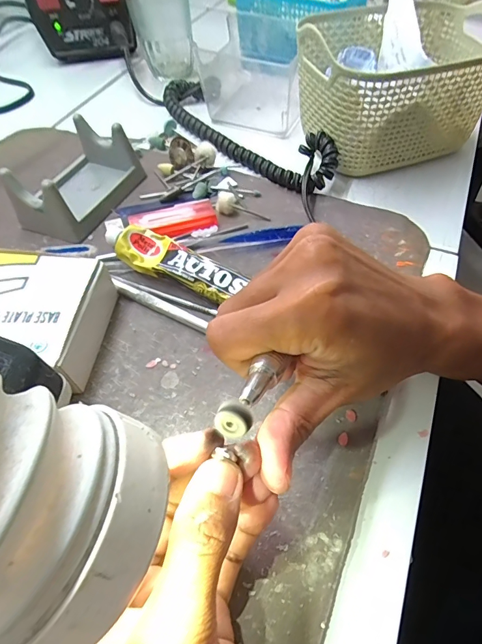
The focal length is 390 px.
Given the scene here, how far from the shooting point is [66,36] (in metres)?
0.517

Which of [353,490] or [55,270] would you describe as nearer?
[353,490]

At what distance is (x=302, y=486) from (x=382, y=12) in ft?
1.372

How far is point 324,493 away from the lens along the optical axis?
7.25 inches

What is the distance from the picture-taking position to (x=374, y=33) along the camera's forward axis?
38.1 centimetres

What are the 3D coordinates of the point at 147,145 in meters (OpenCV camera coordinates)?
(-0.080, -0.156, 0.413)

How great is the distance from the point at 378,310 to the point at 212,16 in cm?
64.8

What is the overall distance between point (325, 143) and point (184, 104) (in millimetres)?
190

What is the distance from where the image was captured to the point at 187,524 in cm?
11.9

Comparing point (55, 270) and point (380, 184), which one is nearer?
point (55, 270)

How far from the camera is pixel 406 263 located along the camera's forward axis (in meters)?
0.287

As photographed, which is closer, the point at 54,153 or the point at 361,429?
the point at 361,429

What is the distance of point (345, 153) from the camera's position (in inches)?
13.60

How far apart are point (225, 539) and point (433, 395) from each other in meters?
0.155

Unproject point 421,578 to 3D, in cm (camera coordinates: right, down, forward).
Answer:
(19.9, 28.5, 36.4)

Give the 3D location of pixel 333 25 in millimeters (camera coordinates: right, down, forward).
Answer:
(86, -249, 374)

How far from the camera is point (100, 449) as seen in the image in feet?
0.309

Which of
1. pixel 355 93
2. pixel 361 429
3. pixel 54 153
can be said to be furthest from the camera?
pixel 54 153

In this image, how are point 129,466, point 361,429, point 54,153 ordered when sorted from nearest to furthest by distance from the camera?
point 129,466 → point 361,429 → point 54,153

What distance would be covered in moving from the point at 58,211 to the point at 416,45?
29.9 centimetres

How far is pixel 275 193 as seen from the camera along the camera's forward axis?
1.158ft

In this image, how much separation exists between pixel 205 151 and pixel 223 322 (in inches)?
9.74

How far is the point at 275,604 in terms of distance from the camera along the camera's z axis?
15.5cm
